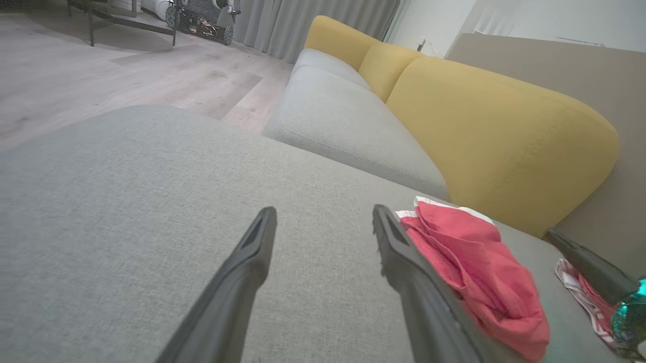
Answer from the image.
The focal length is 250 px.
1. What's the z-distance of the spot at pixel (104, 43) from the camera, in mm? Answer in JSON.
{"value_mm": 1495}
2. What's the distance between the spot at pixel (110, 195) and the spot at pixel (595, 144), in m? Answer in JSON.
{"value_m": 0.947}
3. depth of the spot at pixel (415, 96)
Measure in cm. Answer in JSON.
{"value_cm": 122.4}
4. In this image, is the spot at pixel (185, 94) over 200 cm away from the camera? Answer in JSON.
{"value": false}
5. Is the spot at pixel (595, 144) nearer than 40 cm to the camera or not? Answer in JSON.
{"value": false}
